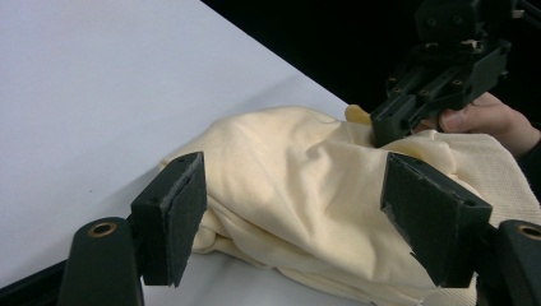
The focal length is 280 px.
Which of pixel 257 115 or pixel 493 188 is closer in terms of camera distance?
pixel 493 188

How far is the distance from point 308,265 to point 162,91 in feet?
0.64

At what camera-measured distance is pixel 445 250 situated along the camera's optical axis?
0.07 metres

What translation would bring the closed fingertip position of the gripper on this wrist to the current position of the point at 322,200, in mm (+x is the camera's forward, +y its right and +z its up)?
(40, 19, -19)

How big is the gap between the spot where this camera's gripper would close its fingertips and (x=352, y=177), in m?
0.06

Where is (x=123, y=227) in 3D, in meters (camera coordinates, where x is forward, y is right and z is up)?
(0.064, -0.034, -0.017)

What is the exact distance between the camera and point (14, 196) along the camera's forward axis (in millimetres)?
135

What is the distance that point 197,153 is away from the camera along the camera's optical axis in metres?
0.10

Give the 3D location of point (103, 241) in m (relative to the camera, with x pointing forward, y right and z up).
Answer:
(0.059, -0.036, -0.019)

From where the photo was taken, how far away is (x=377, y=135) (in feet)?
0.63

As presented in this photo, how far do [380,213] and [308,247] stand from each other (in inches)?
1.65

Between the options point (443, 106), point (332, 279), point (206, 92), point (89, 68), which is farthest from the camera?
point (206, 92)

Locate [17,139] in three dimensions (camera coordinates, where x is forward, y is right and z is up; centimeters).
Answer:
(15.6, -14.4, 0.8)

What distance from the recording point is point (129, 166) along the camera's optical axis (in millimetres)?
179

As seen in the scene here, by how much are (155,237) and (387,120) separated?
0.16 meters

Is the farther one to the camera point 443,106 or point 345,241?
point 443,106

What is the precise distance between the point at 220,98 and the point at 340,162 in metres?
0.17

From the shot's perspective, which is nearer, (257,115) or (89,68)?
(257,115)

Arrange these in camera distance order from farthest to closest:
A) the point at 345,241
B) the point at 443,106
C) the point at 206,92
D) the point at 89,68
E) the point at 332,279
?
the point at 206,92 > the point at 89,68 > the point at 443,106 > the point at 332,279 > the point at 345,241

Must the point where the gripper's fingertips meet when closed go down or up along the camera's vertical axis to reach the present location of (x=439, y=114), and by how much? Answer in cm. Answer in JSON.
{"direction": "up", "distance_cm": 3.7}

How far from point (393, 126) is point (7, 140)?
0.761 ft

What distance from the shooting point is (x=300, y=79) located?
44.6 centimetres

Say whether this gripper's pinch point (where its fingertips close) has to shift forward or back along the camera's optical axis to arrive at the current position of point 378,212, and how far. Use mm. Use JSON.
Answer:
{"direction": "forward", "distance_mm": 30}

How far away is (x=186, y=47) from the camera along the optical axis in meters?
0.34

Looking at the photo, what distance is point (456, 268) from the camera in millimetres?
71

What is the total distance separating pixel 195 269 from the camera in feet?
0.50
